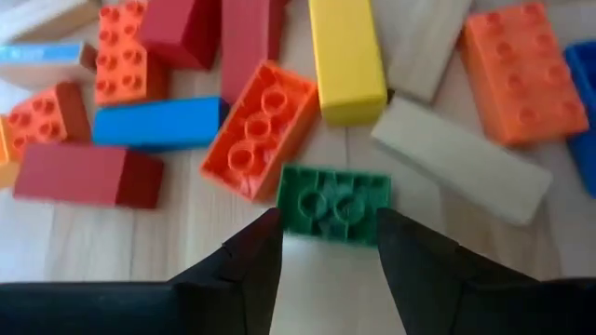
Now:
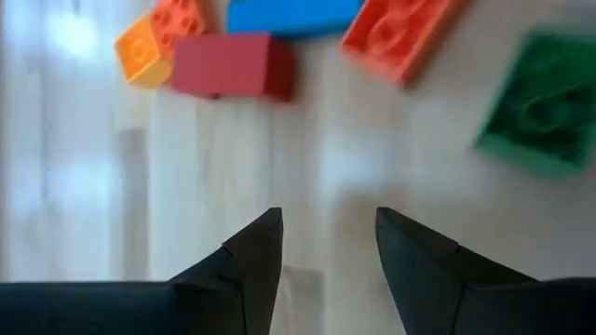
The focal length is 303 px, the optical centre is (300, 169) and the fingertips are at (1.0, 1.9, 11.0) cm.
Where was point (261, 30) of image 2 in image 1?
[120, 142]
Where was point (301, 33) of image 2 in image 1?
[163, 147]
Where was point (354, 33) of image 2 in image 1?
[212, 157]
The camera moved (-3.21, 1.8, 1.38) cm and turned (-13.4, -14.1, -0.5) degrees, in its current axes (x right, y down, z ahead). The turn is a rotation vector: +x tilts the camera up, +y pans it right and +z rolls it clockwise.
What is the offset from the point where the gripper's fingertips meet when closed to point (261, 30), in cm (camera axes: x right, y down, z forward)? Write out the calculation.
In image 1: (120, 142)
Lens distortion: small
With the camera's turn undone = (120, 142) rotated by (13.4, 14.1, 0.5) degrees = (205, 73)
Parallax in x = 205 − 261 = -56 px
Pixels from centre = 205 − 300 = -95 px
Depth = (focal length × move right − pixels from centre × move ahead) ÷ parallax = (303 × (-3.21) − (-95) × 1.38) ÷ (-56) = (-972.63 − (-131.1)) ÷ (-56) = -841.53 ÷ (-56) = 15.0 cm
Right of the camera = (x − centre x) × depth ÷ focal length = (261 − 300) × 15.0 ÷ 303 = -1.9 cm
Down from the camera = (y − centre y) × depth ÷ focal length = (30 − 169) × 15.0 ÷ 303 = -6.9 cm
Offset = (right, down, depth) − fingertips = (-1.9, -6.9, 15.0) − (1.0, 1.9, 11.0) = (-2.9, -8.8, 4.0) cm
If I closed now, would that point be between the fingertips? no
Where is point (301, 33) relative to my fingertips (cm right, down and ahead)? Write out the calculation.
In image 1: (163, 147)
Lens distortion: small
With the camera's turn undone = (163, 147) rotated by (13.4, 14.1, 0.5) degrees = (242, 77)
Parallax in x = 242 − 301 = -59 px
Pixels from centre = 242 − 300 = -58 px
Depth = (focal length × move right − pixels from centre × move ahead) ÷ parallax = (303 × (-3.21) − (-58) × 1.38) ÷ (-59) = (-972.63 − (-80.04)) ÷ (-59) = -892.59 ÷ (-59) = 15.1 cm
Right of the camera = (x − centre x) × depth ÷ focal length = (301 − 300) × 15.1 ÷ 303 = 0.0 cm
Down from the camera = (y − centre y) × depth ÷ focal length = (33 − 169) × 15.1 ÷ 303 = -6.8 cm
Offset = (right, down, depth) − fingertips = (0.0, -6.8, 15.1) − (1.0, 1.9, 11.0) = (-1.0, -8.7, 4.1) cm
If I closed now, would that point be between the fingertips? no
